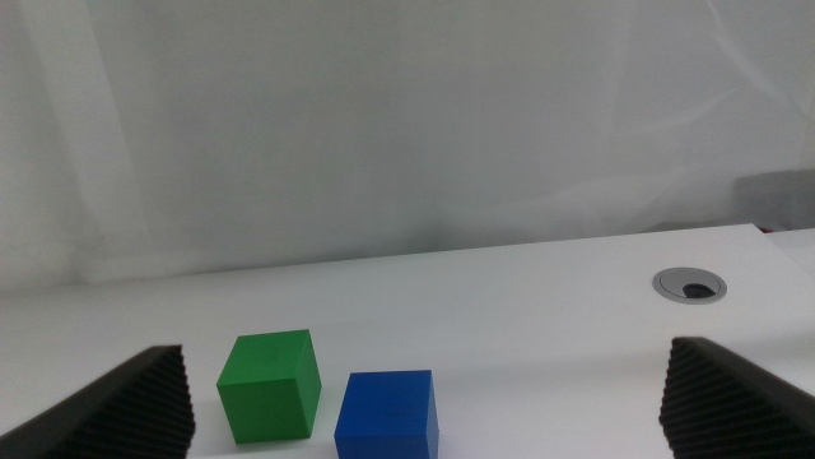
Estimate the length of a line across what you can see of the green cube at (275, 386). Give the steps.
Physical size ≈ 7.1 cm
Edge pixels: (219, 393), (320, 382)
Apparent size = √((320 - 219)² + (393 - 382)²) = 102 px
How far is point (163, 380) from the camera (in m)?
0.11
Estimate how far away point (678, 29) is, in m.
0.53
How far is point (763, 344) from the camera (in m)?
0.41
